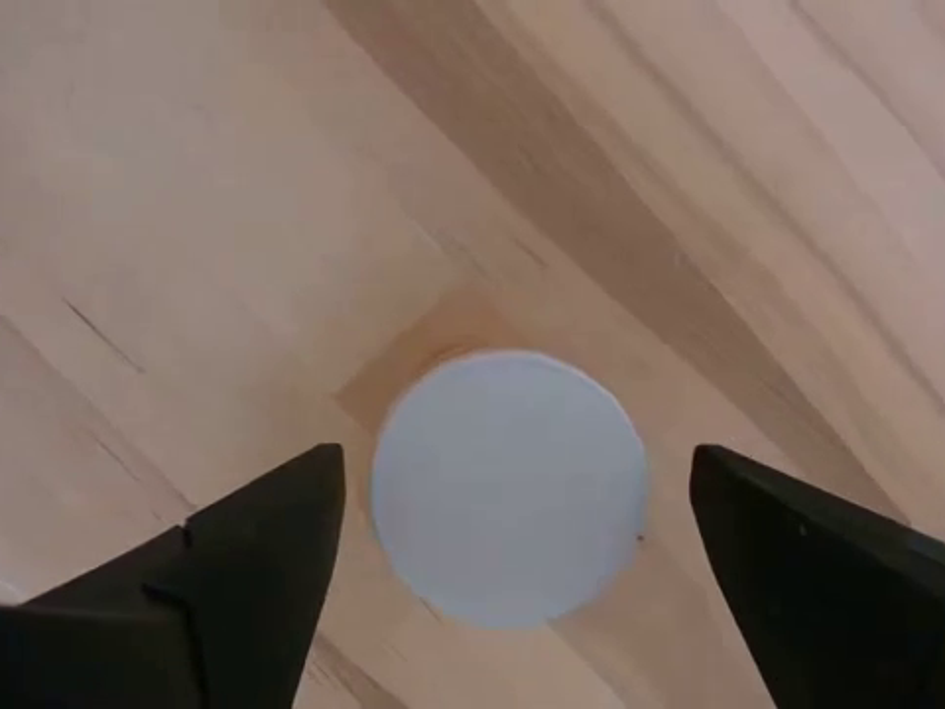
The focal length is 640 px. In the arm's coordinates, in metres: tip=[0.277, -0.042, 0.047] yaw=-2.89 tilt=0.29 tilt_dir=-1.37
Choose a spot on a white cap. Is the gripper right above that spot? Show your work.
White cap: at (506, 489)
Where the gripper would land: (528, 464)
Offset right in the picture ≈ -0.005 m
Offset up in the picture ≈ -0.002 m
Picture right, in the arm's axes = (cos(yaw), sin(yaw)) = (cos(-2.89), sin(-2.89)) = (-0.969, -0.249)
Picture up, in the arm's axes = (-sin(yaw), cos(yaw)) = (0.249, -0.969)
Move = offset right × picture right + offset up × picture up = -0.005 × (-0.969, -0.249) + (-0.002) × (0.249, -0.969) = (0.004, 0.003) m
Target = tip + move = (0.277, -0.042) + (0.004, 0.003) = (0.281, -0.039) m
Length of the move = √(0.004² + 0.003²) = 0.005 m
Lined up (within 0.02 m)? 0.005 < 0.02, so yes
